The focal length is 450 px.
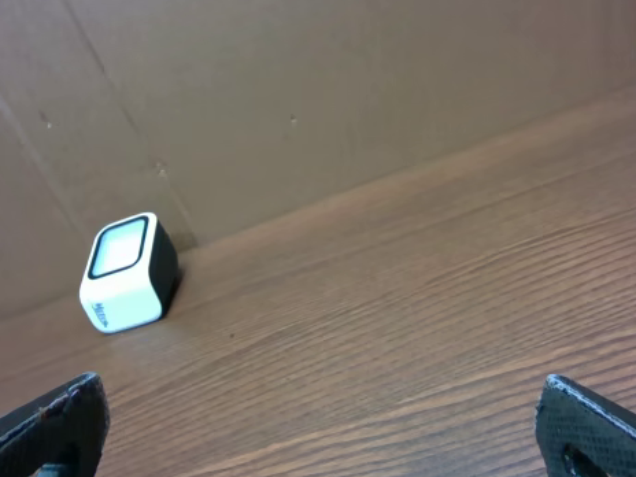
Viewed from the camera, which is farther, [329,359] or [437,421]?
[329,359]

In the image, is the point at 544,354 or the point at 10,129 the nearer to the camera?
the point at 544,354

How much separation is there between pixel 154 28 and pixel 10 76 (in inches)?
7.38

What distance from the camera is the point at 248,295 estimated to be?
492mm

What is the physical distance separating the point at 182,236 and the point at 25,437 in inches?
23.66

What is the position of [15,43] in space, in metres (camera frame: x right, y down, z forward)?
(-0.358, -0.232, 0.522)

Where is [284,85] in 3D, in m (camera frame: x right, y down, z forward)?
(-0.043, -0.197, 0.570)

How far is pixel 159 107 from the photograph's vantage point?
0.570 metres

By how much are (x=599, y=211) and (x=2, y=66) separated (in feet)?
2.224

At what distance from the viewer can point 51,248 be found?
0.643 metres

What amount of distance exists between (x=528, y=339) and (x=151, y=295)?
38.1 centimetres

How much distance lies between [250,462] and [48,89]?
50.7cm

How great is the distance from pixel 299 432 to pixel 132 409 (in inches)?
6.88

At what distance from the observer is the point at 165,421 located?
0.369 meters

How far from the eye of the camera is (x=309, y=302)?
1.452 ft

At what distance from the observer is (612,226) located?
38.2cm

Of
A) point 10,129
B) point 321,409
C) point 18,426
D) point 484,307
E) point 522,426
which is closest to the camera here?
point 18,426

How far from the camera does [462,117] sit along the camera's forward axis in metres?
0.609

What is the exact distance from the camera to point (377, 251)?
47.6 cm

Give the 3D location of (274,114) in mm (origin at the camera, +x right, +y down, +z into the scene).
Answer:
(-57, -163, 585)

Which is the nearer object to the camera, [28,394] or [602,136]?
[28,394]

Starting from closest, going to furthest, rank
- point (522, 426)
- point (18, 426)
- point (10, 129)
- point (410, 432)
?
point (18, 426)
point (522, 426)
point (410, 432)
point (10, 129)

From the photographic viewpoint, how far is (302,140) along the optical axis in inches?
23.80
